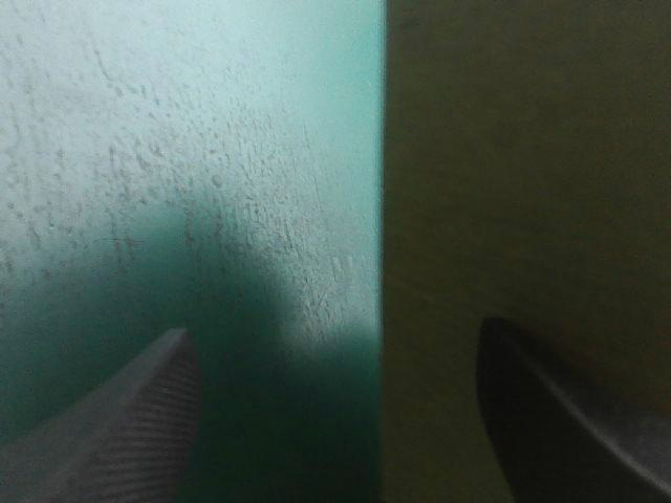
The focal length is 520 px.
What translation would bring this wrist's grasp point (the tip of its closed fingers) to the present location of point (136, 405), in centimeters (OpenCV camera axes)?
(-3.4, -0.2, -3.4)

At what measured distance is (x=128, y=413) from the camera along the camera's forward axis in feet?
0.27

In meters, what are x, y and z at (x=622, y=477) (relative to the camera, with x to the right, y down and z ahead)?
(0.036, 0.031, 0.064)

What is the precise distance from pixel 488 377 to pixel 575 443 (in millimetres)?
35

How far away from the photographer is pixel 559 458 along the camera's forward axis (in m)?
0.08

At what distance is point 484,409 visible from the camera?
0.376 feet

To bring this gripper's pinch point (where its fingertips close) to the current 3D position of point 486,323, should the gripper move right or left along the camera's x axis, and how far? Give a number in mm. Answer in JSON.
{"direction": "right", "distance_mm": 33}

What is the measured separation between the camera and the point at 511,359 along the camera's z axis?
100 millimetres

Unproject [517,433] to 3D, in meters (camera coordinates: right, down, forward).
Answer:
(0.035, 0.039, 0.098)

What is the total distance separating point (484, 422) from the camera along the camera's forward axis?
0.12m

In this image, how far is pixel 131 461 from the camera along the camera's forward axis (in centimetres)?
8.4

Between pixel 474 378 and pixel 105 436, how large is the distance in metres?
0.08

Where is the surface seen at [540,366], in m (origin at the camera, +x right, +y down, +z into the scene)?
(0.037, 0.025, 0.093)

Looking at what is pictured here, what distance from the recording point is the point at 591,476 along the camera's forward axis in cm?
7.2

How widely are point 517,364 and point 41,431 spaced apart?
0.08 m

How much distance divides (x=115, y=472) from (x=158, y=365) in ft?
0.07

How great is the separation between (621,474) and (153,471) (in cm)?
7.5

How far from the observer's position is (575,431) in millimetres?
77

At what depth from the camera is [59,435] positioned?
0.08 m

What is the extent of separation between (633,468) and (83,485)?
0.226ft
